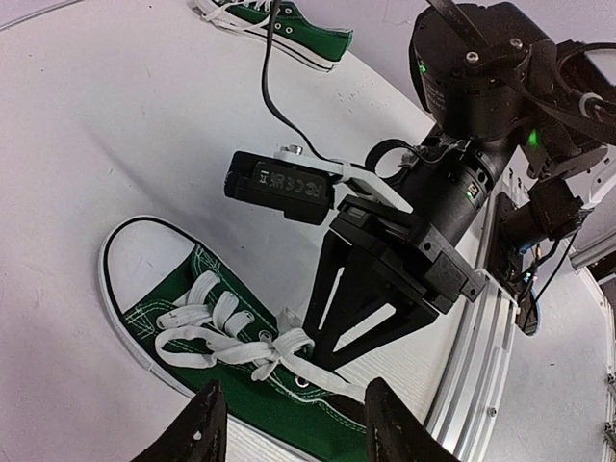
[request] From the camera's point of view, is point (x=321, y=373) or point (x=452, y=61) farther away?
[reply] Point (x=321, y=373)
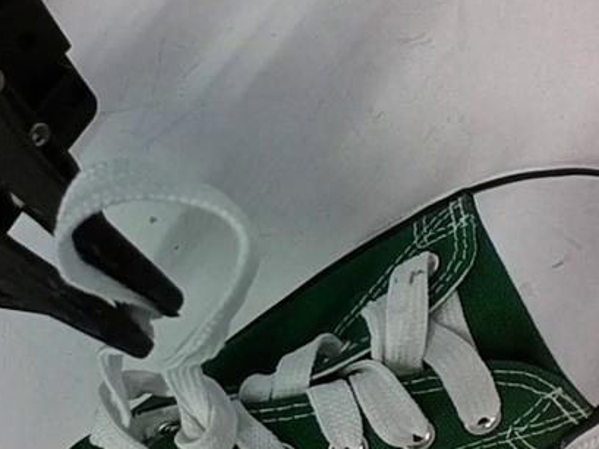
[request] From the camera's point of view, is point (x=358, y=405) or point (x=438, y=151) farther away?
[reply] Point (x=438, y=151)
